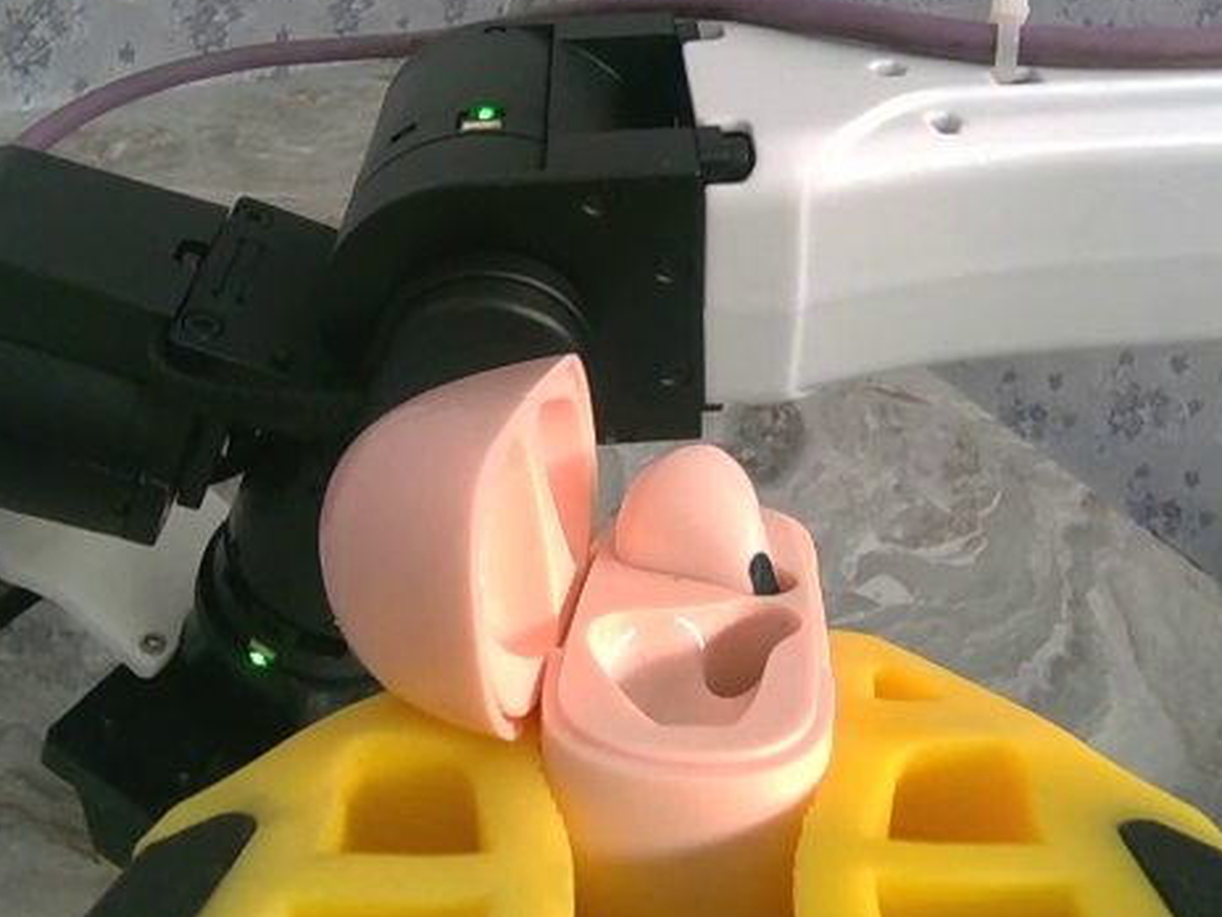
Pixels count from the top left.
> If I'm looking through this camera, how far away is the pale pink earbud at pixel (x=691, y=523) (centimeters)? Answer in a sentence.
The distance between the lens and the pale pink earbud at pixel (x=691, y=523) is 8.7 cm.
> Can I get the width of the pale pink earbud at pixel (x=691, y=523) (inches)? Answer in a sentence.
To grasp the pale pink earbud at pixel (x=691, y=523), the gripper must open about 0.5 in.
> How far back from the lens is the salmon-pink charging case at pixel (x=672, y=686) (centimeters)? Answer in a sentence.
From where the picture was taken, the salmon-pink charging case at pixel (x=672, y=686) is about 7.8 cm away.
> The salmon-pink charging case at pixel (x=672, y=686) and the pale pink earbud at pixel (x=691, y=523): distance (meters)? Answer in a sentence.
The vector from the salmon-pink charging case at pixel (x=672, y=686) to the pale pink earbud at pixel (x=691, y=523) has a length of 0.014 m.
